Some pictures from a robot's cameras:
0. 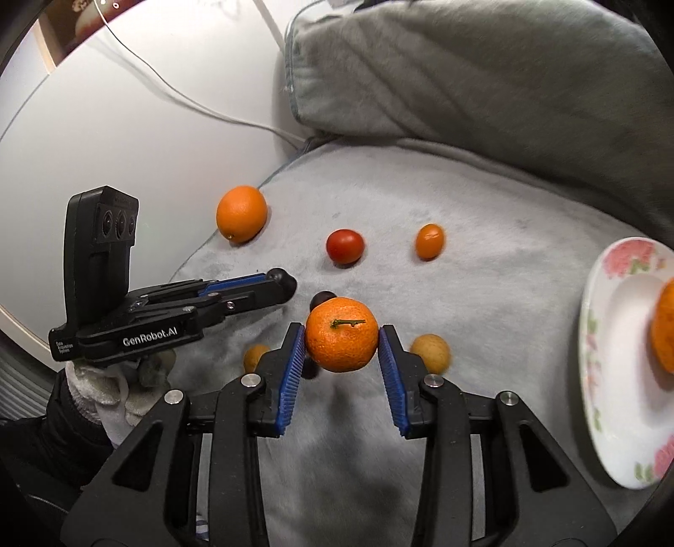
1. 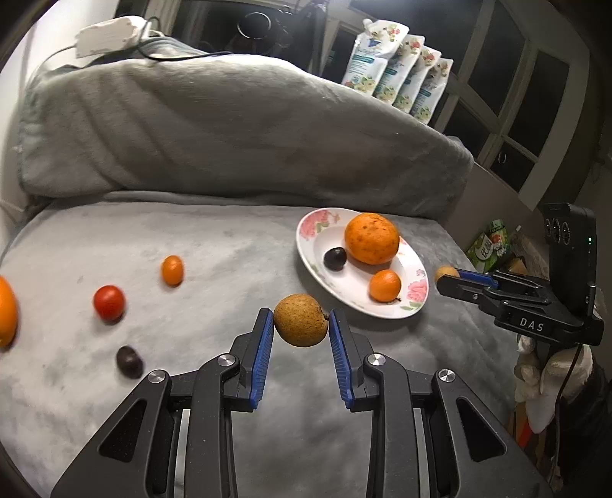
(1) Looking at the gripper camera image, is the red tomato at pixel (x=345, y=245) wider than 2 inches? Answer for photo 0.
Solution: No.
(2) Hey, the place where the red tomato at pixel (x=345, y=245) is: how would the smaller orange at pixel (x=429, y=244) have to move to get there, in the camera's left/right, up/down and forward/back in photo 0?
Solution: 2.5 inches to the left / 0.0 inches down / 0.9 inches forward.
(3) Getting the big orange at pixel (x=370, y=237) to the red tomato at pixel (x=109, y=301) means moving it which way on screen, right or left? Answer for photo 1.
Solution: Left.
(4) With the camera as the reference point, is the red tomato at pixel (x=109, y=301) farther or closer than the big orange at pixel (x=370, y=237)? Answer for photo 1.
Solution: Closer.
